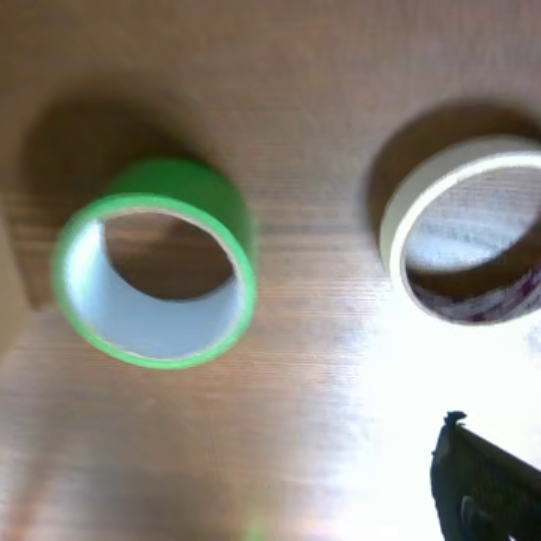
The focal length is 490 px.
**Question:** Answer right or left: which side of the gripper is the green tape roll at pixel (157, 332) on in the image?
**Answer:** Left

**Question:** Are the jaws located right of the white roll at pixel (534, 298) in this frame?
**Answer:** No

